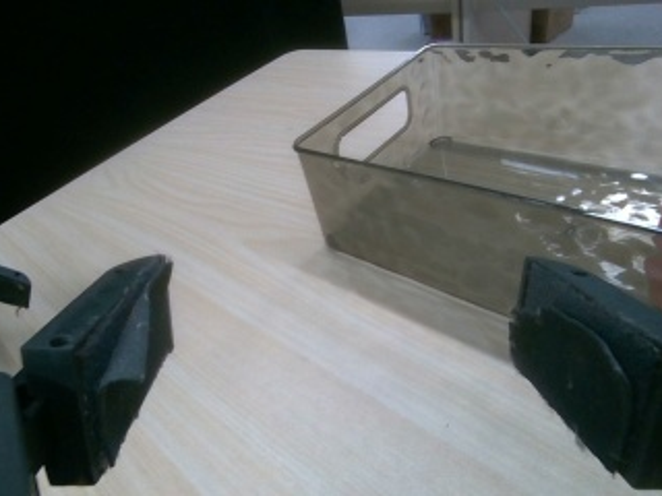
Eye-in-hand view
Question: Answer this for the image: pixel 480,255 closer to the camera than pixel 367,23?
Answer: Yes.

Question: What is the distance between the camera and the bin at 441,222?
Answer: Approximately 21.5 cm.

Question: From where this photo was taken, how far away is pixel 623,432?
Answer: Approximately 7.1 cm.

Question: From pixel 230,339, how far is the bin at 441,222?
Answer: Approximately 13.7 cm.

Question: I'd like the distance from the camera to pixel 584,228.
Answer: Approximately 16.9 cm.

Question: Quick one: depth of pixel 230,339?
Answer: Approximately 26.2 cm.

